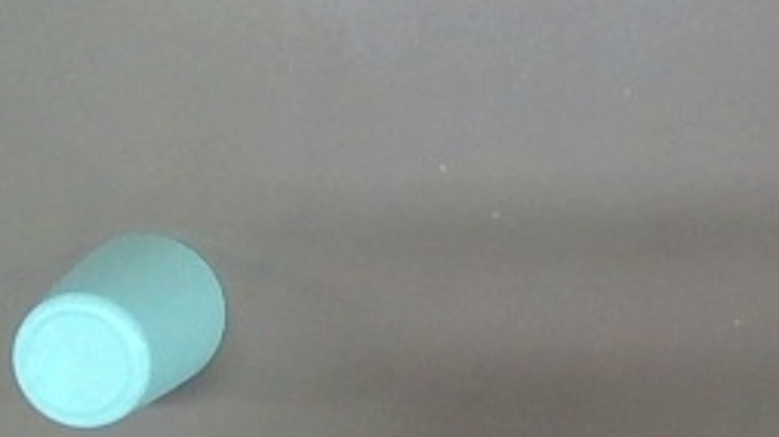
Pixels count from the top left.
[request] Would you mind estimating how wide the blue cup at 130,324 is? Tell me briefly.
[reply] 0.062 meters or so.
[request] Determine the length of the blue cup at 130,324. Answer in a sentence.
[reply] It's 0.099 meters long.
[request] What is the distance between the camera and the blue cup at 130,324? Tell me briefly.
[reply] 0.477 meters or so.
